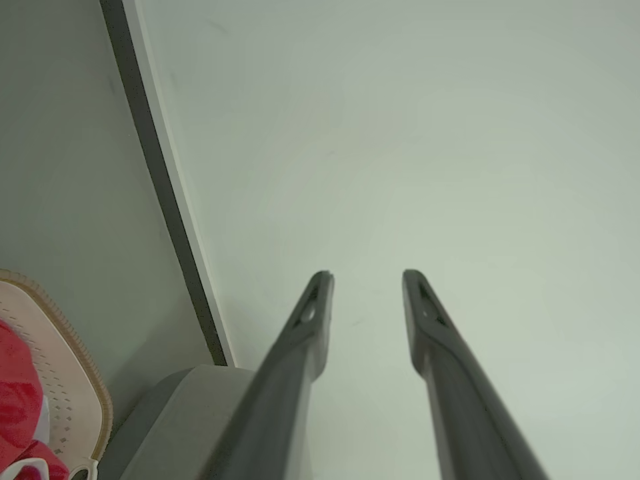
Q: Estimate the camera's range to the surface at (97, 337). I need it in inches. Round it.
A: 24 in
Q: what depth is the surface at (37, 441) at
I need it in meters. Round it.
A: 0.38 m
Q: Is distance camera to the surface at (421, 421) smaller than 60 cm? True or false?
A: false
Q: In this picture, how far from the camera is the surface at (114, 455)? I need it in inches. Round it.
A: 23 in
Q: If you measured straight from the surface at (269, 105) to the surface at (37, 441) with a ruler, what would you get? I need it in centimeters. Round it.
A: 57 cm
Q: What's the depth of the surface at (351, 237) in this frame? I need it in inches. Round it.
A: 27 in
